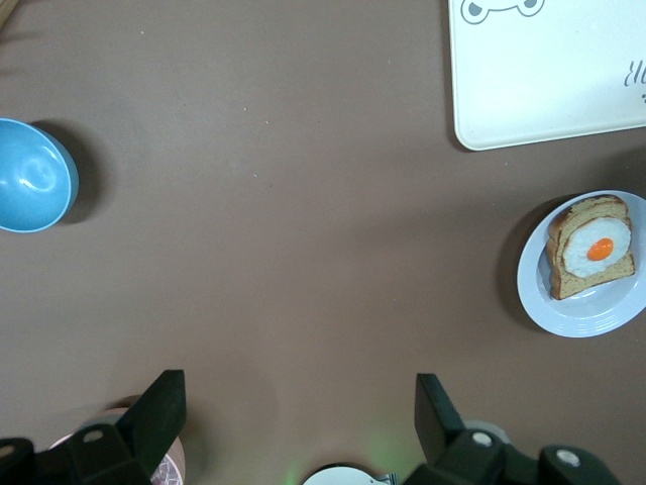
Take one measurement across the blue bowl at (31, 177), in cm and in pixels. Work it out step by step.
Real size ≈ 12.7 cm
Edge pixels: (39, 128), (39, 230)
Size in the image = 230 - 128 = 102 px
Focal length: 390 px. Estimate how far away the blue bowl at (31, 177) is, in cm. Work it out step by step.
Depth = focal length * real size / size in the image = 390 * 12.7 / 102 = 48.6 cm
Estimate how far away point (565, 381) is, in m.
0.640
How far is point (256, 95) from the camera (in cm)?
49.8
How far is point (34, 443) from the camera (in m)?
0.626
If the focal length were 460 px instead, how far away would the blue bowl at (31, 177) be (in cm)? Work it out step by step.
Depth = focal length * real size / size in the image = 460 * 12.7 / 102 = 57.3 cm
